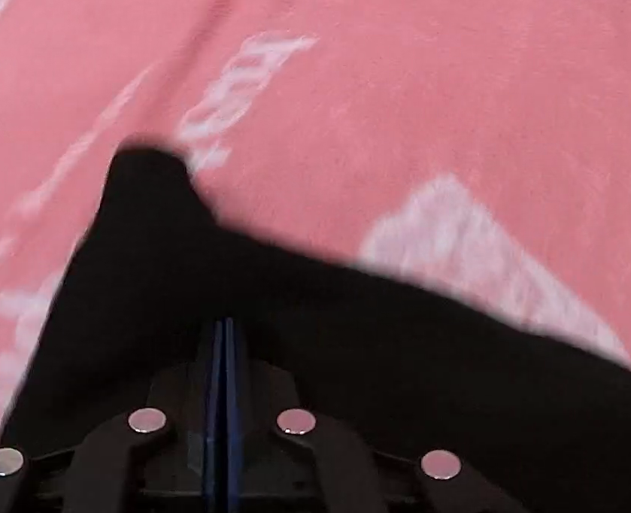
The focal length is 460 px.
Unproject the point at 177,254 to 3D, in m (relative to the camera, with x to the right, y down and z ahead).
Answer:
(-0.045, 0.000, 0.149)

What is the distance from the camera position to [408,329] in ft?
0.453

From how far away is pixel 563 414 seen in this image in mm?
120

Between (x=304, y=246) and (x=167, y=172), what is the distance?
60mm

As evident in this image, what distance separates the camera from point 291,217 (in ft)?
0.528

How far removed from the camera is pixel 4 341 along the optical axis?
156mm

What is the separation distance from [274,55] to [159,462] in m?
0.182

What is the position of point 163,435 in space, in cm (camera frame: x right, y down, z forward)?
(-2.7, 3.4, 7.8)

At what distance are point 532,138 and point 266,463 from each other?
15.7 cm

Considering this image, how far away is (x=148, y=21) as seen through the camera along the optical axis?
9.25 inches

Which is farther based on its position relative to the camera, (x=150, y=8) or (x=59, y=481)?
(x=150, y=8)

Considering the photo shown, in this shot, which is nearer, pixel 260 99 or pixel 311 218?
pixel 311 218

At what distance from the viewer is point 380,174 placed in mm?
165

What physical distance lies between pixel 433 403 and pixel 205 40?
196 millimetres

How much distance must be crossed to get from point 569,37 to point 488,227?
138mm

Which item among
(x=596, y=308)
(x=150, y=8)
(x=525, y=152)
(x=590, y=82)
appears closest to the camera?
(x=596, y=308)

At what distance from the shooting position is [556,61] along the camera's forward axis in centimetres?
19.6

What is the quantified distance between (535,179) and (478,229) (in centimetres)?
3.5

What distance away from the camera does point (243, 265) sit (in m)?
0.147

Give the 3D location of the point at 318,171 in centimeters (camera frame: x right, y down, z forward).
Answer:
(0.1, -3.1, 16.9)

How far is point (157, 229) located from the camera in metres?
0.154

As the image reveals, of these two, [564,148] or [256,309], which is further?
[564,148]

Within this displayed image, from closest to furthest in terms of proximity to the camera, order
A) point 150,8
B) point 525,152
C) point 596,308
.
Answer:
point 596,308
point 525,152
point 150,8
